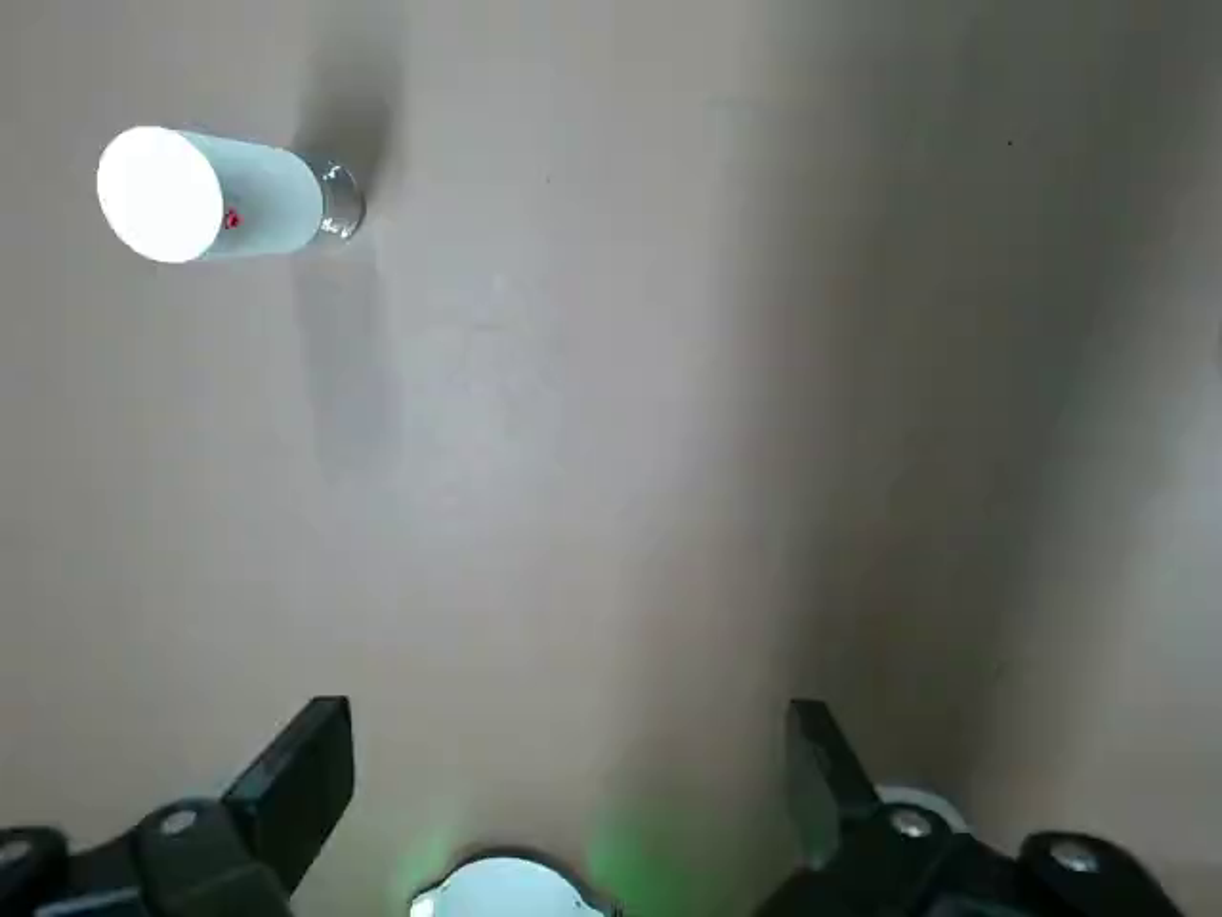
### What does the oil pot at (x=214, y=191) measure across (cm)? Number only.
5.7

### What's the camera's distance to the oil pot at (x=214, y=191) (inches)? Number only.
13.2

